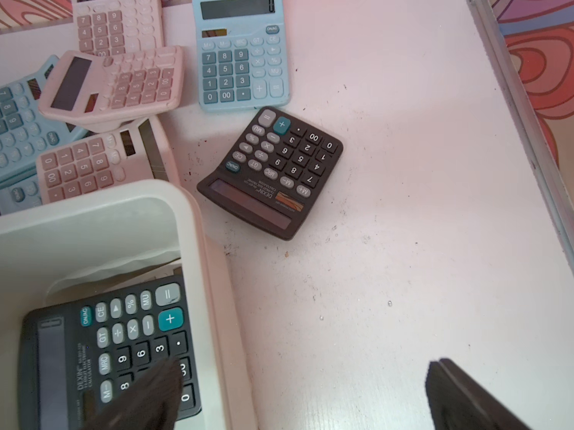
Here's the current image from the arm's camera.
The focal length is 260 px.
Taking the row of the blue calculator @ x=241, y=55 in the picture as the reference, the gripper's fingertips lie below it.
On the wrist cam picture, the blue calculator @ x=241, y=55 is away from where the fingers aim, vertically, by 13 centimetres up.
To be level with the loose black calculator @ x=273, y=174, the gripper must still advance 23 centimetres.
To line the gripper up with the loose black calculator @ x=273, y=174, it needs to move 4 centimetres left.
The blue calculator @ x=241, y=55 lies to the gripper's left.
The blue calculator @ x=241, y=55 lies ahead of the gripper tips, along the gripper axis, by 33 centimetres.
